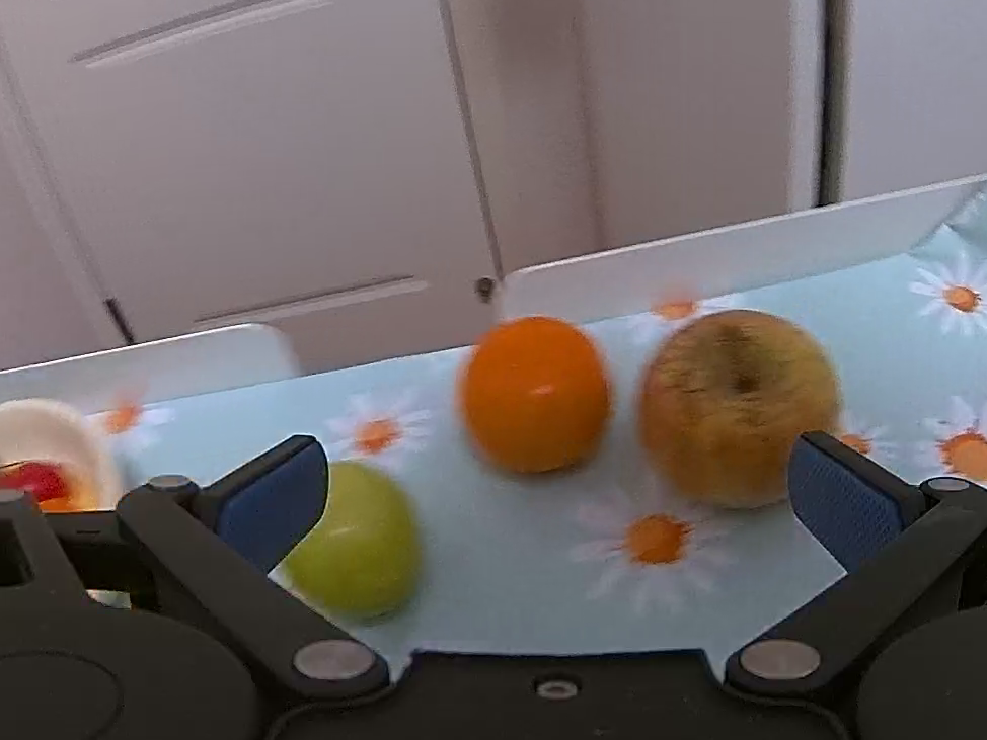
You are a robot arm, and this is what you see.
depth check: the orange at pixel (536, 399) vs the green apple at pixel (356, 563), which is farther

orange

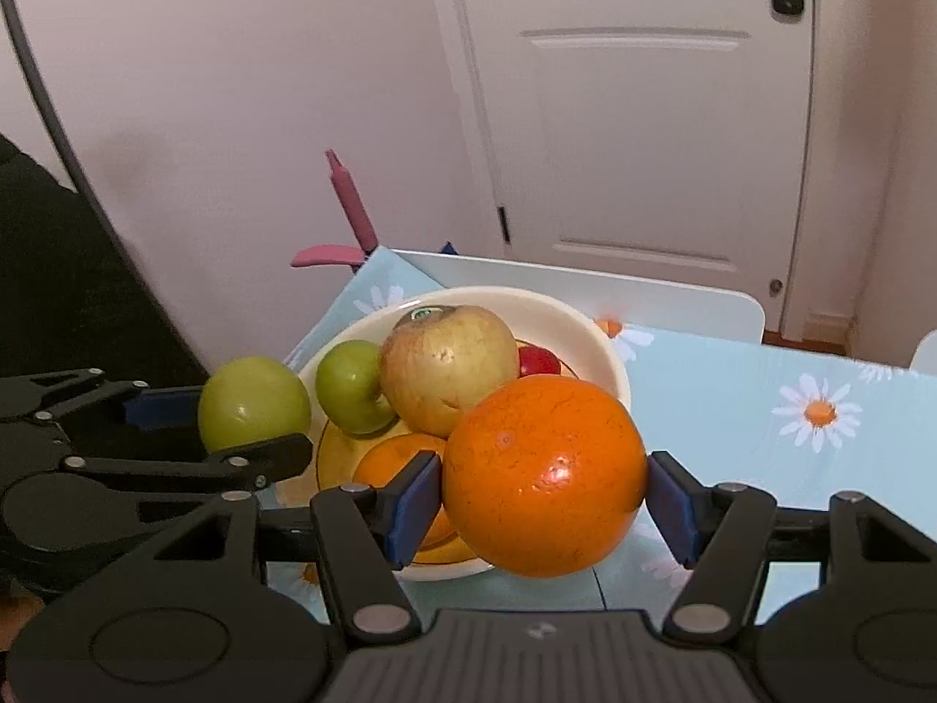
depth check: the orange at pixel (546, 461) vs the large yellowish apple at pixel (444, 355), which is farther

large yellowish apple

